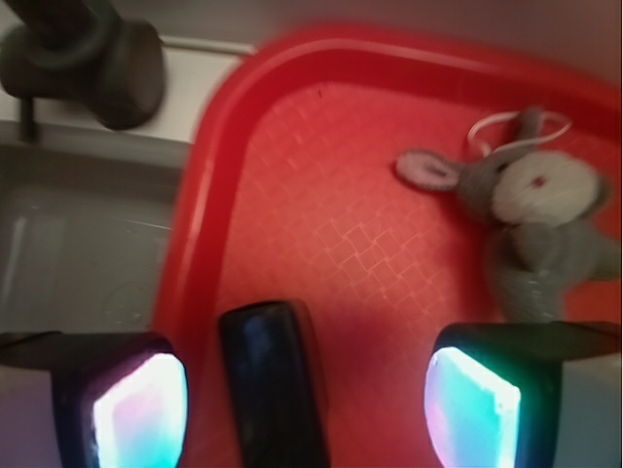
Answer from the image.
[request] How much distance separates the camera from the surface at [259, 406]?
Options: 2 cm | 5 cm | 8 cm | 3 cm
[reply] 8 cm
[request] Would you say the surface at [448, 283] is behind the surface at [538, 169], depth-wise, from the camera's view?
Options: No | Yes
[reply] Yes
[request] Please report the distance between the lens and the surface at [26, 100].
Options: 37 cm | 62 cm | 13 cm | 21 cm
[reply] 13 cm
